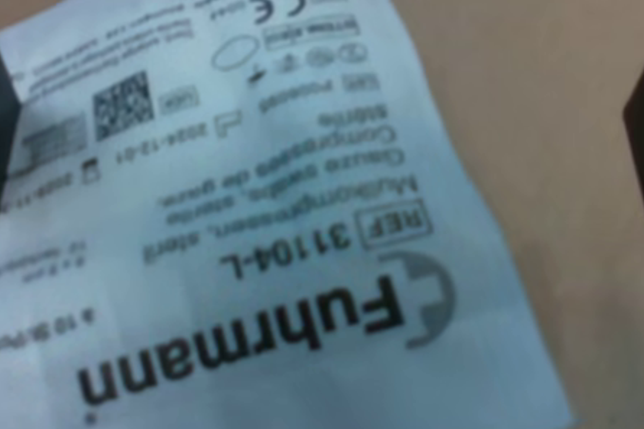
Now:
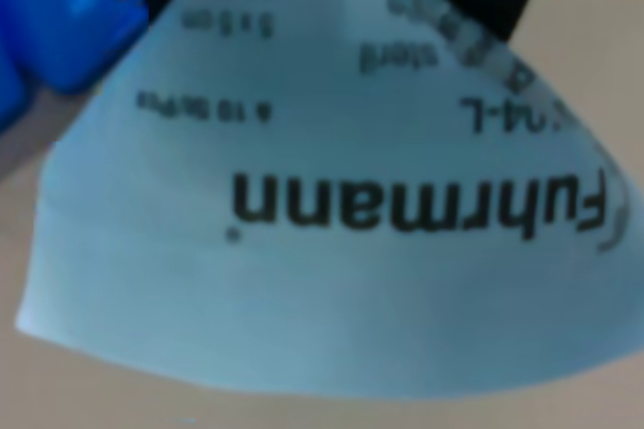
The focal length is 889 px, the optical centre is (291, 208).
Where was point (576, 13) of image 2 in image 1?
out of view
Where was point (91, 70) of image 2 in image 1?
out of view
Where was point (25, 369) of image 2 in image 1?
out of view
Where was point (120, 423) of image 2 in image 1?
out of view
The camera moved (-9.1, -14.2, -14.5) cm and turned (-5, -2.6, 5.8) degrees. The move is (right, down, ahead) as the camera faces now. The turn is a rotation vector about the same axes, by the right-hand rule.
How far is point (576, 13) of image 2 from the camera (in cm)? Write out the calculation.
Same point in image 1: out of view, so can't triangulate
Depth: about 41.0 cm
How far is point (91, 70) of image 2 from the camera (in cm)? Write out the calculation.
Same point in image 1: out of view, so can't triangulate
Depth: about 40.0 cm
